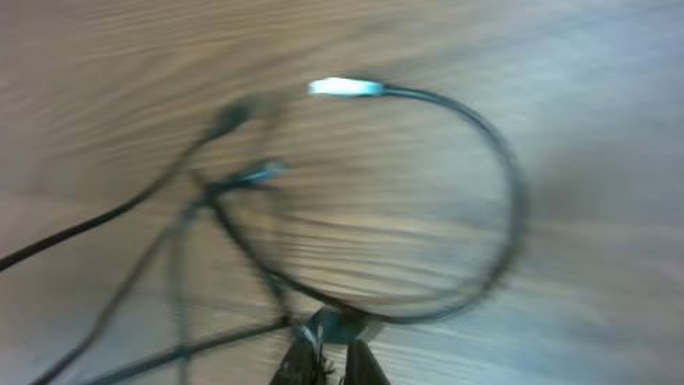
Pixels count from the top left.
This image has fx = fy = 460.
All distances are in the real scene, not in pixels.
The estimated distance from the spot at x=486, y=151 to the spot at x=464, y=76 is 4.5 cm.
The straight-line distance between the spot at x=334, y=51 and the spot at x=292, y=118 is 5.3 cm.
The real-world distance between the spot at x=396, y=55 and the spot at x=187, y=31 is approximately 16.8 cm.
